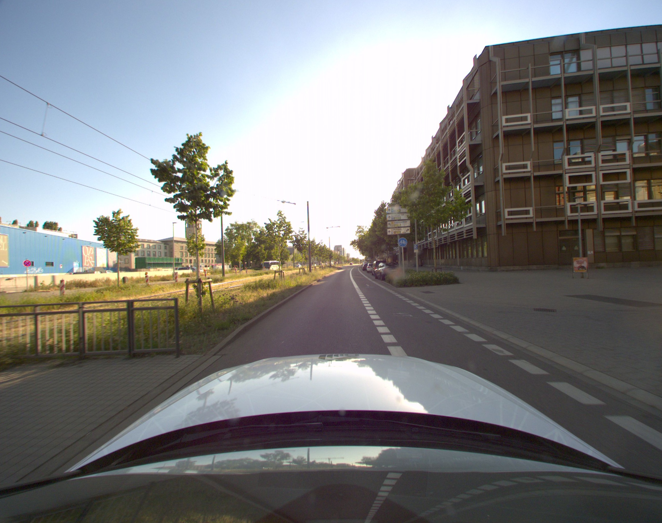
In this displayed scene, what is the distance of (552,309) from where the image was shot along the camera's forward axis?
7.07m

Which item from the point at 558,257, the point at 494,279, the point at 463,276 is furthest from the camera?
the point at 558,257

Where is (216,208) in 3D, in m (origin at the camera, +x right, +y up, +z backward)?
(-3.66, 1.56, -7.64)

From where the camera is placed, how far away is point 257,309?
7385mm

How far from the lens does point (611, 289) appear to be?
10.1 meters

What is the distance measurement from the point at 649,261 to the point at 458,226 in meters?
15.7

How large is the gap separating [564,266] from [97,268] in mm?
74446

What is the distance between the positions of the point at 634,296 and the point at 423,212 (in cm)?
1020

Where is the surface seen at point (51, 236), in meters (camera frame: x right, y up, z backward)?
(-48.81, 3.95, -42.50)

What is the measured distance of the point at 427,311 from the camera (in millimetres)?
7519

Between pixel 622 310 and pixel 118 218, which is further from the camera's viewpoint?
pixel 118 218

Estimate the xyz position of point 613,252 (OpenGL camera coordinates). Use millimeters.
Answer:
(24320, 671, -21703)

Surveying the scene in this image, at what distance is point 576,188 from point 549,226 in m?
4.17

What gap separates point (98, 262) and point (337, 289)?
2706 inches

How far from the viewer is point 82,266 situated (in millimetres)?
50821

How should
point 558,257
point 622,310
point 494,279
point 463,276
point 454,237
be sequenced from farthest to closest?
point 454,237 → point 558,257 → point 463,276 → point 494,279 → point 622,310

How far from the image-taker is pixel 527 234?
73.9 ft

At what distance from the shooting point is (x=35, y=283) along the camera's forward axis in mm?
27068

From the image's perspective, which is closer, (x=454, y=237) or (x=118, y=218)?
(x=118, y=218)

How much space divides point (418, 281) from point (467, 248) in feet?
52.8

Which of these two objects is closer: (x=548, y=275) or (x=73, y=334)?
(x=73, y=334)

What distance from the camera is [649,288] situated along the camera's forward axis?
401 inches

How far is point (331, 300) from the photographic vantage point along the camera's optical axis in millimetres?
9975
